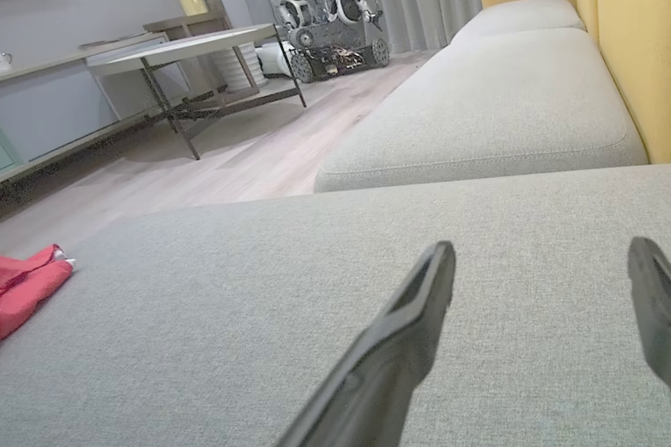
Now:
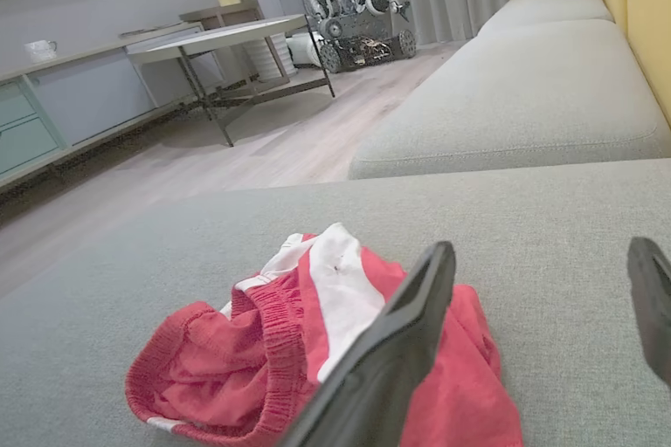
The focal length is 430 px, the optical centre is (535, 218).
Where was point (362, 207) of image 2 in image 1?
[322, 222]
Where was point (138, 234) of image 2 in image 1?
[87, 255]
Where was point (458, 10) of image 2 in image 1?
[432, 18]
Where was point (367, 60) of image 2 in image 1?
[339, 70]
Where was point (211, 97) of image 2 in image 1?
[177, 109]
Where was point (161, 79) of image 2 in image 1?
[123, 92]
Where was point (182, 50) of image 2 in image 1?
[144, 61]
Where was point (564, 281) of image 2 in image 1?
[527, 295]
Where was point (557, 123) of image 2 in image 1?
[527, 132]
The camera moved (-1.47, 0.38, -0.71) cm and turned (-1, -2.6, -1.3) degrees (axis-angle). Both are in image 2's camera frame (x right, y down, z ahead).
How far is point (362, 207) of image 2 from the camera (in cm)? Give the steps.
Match in image 1: (322, 222)
Lens distortion: small
Without the rotation = (322, 222) rotated by (1, 2.6, 1.3) degrees = (346, 210)
Parallax in x = 346 - 362 = -16 px
Pixels from centre = 346 - 535 = -189 px
Depth = (focal length × move right - pixels from centre × move ahead) / parallax = (430 × (-1.47) - (-189) × (-0.71)) / (-16) = (-632.1 - 134.19) / (-16) = -766.29 / (-16) = 47.9 cm
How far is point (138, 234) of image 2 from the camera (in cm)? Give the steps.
Match in image 1: (87, 255)
Lens distortion: too large to triangulate
Depth ≈ 51.0 cm
